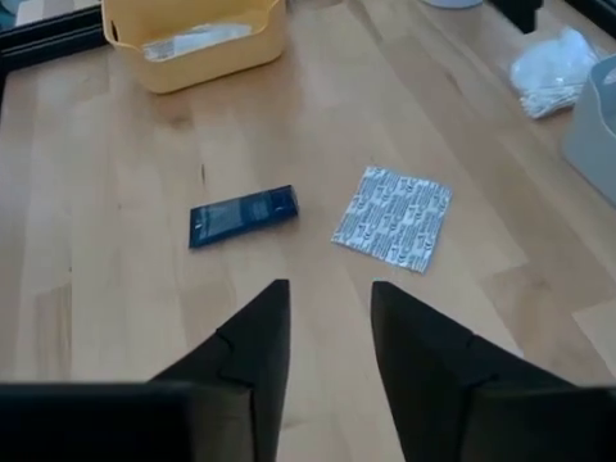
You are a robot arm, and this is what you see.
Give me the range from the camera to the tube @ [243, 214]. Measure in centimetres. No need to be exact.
About 37 cm.
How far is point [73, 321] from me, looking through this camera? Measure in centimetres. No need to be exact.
It's 35 cm away.
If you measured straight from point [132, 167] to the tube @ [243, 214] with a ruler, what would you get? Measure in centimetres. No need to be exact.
16 cm or so.
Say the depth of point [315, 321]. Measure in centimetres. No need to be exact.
33 cm from the camera.
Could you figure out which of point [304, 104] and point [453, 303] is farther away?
point [304, 104]
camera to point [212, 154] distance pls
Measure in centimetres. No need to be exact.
43 cm, roughly.
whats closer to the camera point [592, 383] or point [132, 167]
Point [592, 383] is the nearer one.
